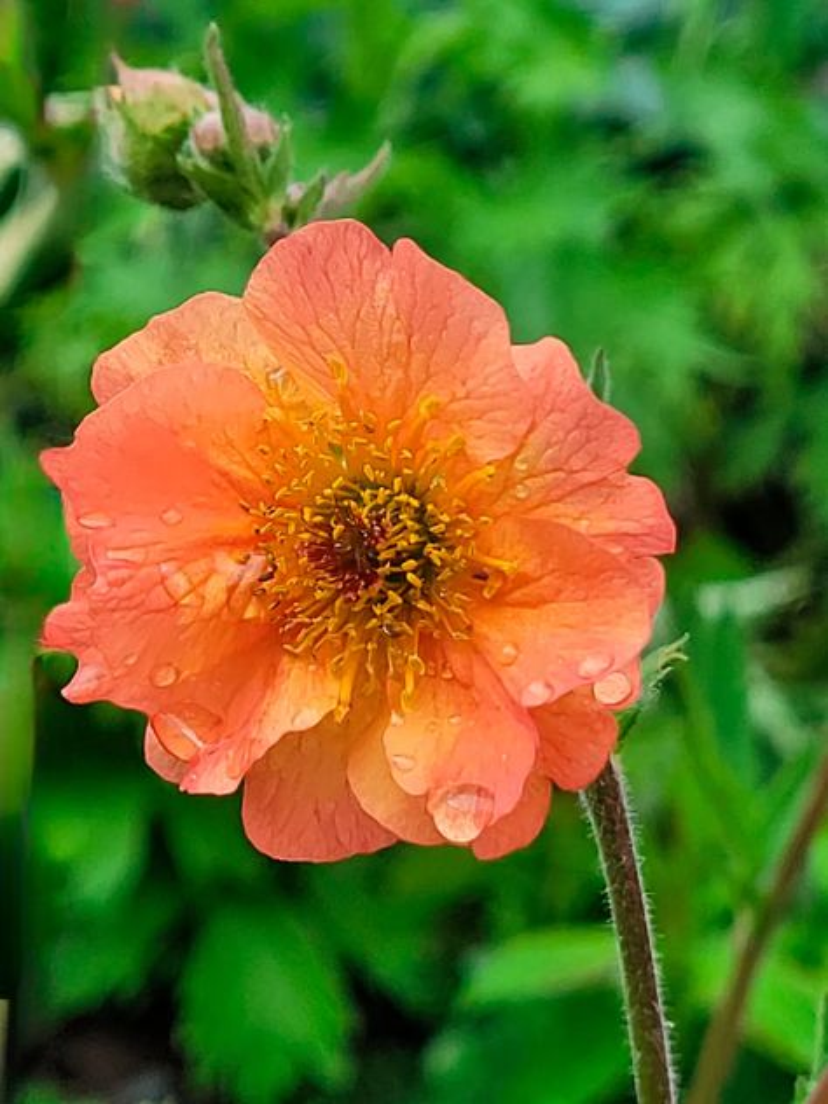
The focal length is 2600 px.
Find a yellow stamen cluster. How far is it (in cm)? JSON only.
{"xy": [367, 547], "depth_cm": 17.5}
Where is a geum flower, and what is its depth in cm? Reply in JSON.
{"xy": [358, 552], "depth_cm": 17.5}
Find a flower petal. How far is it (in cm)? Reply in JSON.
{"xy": [170, 554], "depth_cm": 16.7}
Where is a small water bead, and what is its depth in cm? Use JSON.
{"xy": [462, 813], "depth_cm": 15.9}
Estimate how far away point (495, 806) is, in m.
0.16
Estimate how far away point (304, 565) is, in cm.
17.3
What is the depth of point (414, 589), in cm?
17.3
